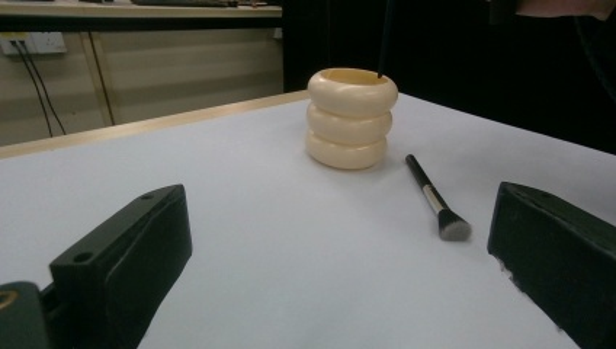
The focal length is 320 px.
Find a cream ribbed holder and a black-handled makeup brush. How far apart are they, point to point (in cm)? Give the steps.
Cream ribbed holder: at (353, 96), depth ≈ 31.9 cm
Black-handled makeup brush: at (454, 229), depth ≈ 26.6 cm
Gap across the image ≈ 14.7 cm
Depth gap = 31.9 − 26.6 = 5.3 cm
Straight-line distance = √(gap across the image² + depth gap²) = √(14.7² + 5.3²) = 15.6 cm
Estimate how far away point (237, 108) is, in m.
0.59
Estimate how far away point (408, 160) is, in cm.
38.2
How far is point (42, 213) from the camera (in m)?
0.27
